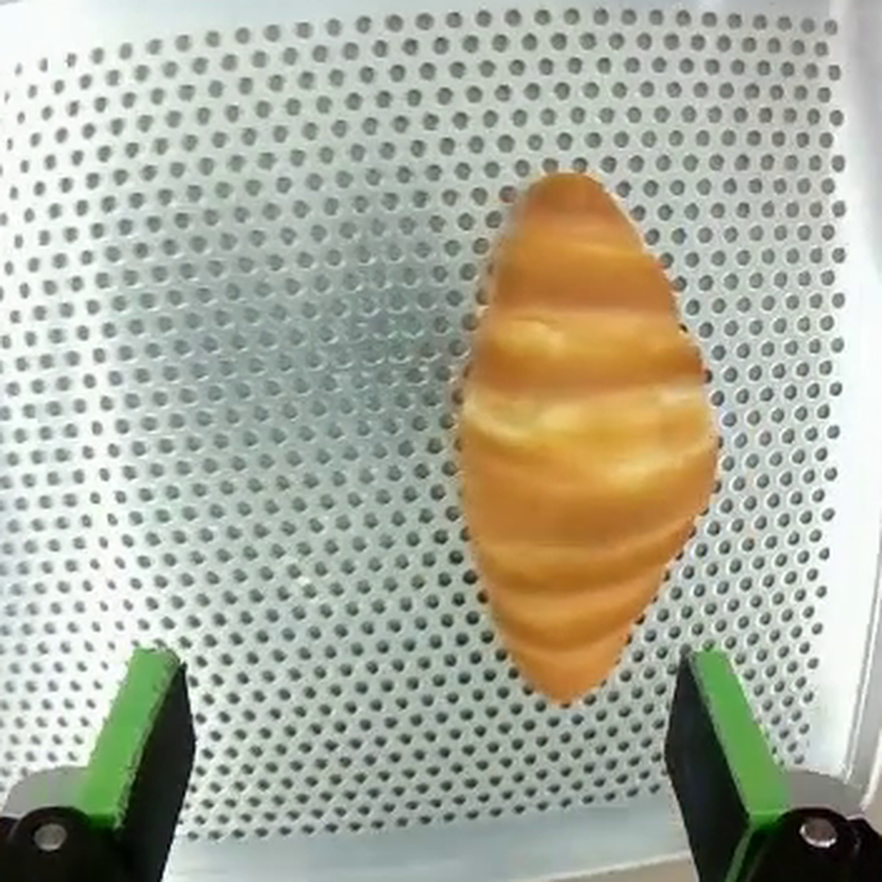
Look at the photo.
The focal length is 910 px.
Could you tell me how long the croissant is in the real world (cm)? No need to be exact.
14
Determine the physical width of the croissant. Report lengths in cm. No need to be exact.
7
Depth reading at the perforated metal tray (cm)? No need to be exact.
24
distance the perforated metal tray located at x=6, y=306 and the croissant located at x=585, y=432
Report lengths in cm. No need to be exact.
16
